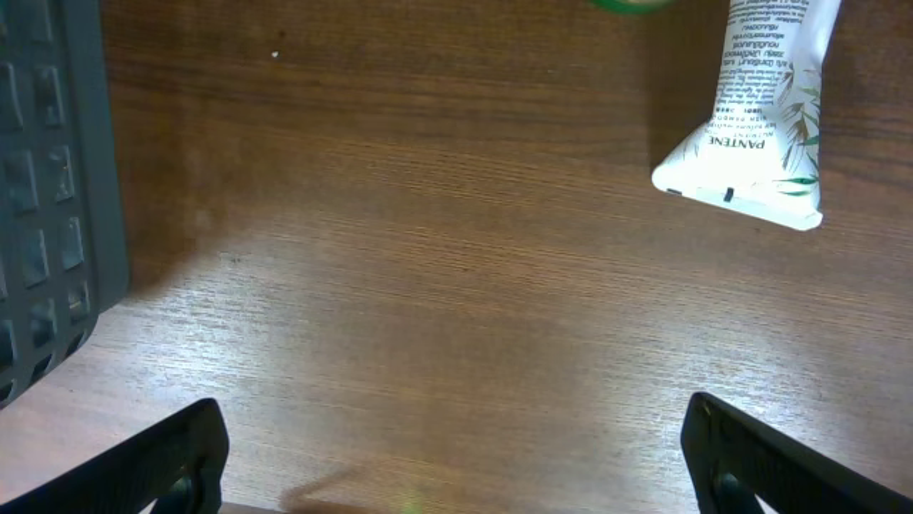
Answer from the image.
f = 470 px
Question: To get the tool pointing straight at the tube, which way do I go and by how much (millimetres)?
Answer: right: 127, up: 20

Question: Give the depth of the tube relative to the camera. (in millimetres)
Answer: 204

